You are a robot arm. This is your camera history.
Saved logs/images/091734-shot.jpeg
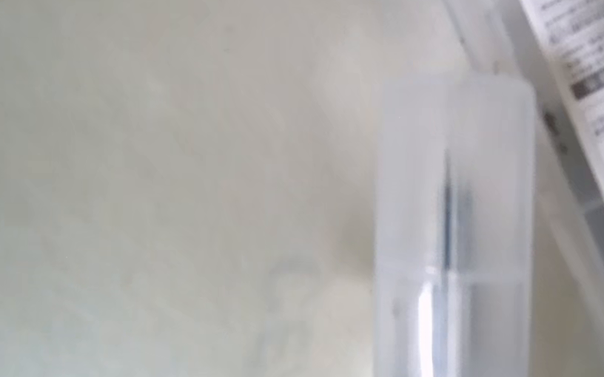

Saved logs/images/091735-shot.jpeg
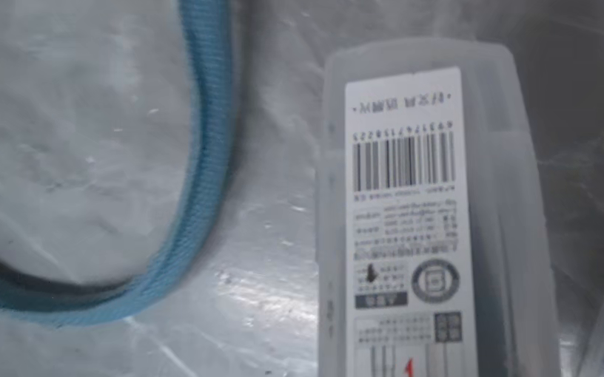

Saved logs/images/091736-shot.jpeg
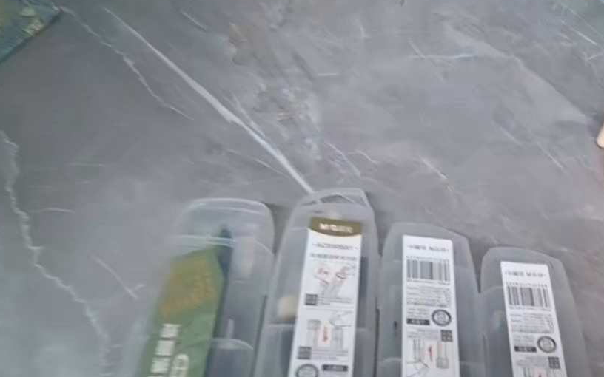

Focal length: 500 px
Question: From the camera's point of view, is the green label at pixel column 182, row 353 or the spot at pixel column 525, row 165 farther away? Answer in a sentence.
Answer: Of the spot at pixel column 525, row 165 and the green label at pixel column 182, row 353, the one sitting further away is the spot at pixel column 525, row 165.

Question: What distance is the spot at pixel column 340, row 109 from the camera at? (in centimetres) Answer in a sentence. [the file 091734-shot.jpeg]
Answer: From the lens, the spot at pixel column 340, row 109 is about 12.5 centimeters away.

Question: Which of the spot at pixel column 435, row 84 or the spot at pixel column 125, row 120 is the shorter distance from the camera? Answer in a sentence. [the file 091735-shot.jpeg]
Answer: The spot at pixel column 435, row 84 and the spot at pixel column 125, row 120 differ in depth, and the closer of them is the spot at pixel column 435, row 84.

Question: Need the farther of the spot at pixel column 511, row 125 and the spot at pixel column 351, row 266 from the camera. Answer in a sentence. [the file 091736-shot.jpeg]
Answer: Out of the spot at pixel column 511, row 125 and the spot at pixel column 351, row 266, the one further from the camera is the spot at pixel column 511, row 125.

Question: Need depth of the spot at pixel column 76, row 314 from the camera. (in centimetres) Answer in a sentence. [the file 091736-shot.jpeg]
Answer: The depth of the spot at pixel column 76, row 314 is 23.4 centimeters.

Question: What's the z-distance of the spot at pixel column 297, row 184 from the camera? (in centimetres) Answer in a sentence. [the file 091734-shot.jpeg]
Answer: Measured from the camera, the spot at pixel column 297, row 184 is 12.7 centimeters away.

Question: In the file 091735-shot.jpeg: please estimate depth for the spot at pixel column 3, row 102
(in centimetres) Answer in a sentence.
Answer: Relative to the camera, the spot at pixel column 3, row 102 sits at a depth of 23.1 centimeters.

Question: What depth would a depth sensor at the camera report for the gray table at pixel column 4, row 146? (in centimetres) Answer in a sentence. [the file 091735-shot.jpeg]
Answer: The z-distance from the camera to the gray table at pixel column 4, row 146 is 23.2 centimeters.

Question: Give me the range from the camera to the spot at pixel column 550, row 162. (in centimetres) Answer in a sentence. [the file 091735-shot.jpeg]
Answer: From the lens, the spot at pixel column 550, row 162 is about 14.8 centimeters away.

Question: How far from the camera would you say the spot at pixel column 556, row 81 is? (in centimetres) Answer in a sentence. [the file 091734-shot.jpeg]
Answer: The spot at pixel column 556, row 81 appears at a camera distance of 9.0 centimeters.

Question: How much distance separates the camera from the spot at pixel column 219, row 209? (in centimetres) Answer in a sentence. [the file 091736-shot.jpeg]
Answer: Measured from the camera, the spot at pixel column 219, row 209 is 24.8 centimeters away.

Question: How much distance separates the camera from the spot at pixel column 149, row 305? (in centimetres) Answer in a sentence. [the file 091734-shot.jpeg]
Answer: The spot at pixel column 149, row 305 is at a depth of 13.4 centimeters.

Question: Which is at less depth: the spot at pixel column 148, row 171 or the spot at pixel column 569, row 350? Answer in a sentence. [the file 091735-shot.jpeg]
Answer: Looking at the spot at pixel column 148, row 171 and the spot at pixel column 569, row 350, what sits nearer the lens is the spot at pixel column 569, row 350.

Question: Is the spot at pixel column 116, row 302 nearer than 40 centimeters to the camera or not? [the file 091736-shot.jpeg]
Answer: Yep

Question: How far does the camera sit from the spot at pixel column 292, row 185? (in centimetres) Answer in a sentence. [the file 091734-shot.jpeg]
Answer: The camera sees the spot at pixel column 292, row 185 at a depth of 12.7 centimeters.

